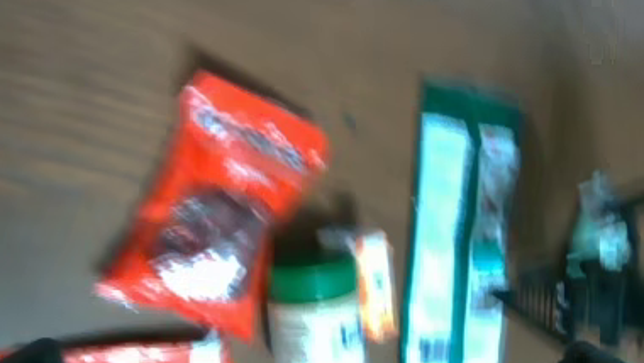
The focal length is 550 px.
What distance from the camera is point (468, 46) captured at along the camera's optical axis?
54.5cm

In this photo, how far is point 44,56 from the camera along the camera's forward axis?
0.321 meters

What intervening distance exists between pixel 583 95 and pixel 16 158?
61.6 cm

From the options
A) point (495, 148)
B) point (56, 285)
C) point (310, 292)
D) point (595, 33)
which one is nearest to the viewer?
point (56, 285)

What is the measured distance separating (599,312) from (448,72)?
0.247 meters

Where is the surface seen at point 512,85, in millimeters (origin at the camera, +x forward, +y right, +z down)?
(589, 202, -102)

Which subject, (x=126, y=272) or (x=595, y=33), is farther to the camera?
(x=595, y=33)

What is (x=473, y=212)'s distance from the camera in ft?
1.765

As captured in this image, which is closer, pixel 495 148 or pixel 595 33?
pixel 495 148

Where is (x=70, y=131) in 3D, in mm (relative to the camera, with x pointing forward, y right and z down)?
(331, -154, -31)

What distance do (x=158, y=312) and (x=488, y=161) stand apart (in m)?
0.348

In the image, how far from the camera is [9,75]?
31.1 cm

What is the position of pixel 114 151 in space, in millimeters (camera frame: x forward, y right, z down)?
(348, -133, -19)

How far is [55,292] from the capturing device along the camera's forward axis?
1.080 ft

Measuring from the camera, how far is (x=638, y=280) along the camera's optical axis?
1.481 feet

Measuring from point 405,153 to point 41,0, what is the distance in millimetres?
313

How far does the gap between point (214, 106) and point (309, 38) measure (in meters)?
0.115

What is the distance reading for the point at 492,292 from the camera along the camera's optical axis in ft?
1.764

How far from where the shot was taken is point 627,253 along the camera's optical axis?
0.460 m

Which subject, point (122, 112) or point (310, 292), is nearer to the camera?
point (122, 112)

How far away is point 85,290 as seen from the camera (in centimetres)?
34.0

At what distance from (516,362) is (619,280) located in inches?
8.25

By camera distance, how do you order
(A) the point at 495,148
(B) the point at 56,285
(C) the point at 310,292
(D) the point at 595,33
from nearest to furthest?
1. (B) the point at 56,285
2. (C) the point at 310,292
3. (A) the point at 495,148
4. (D) the point at 595,33
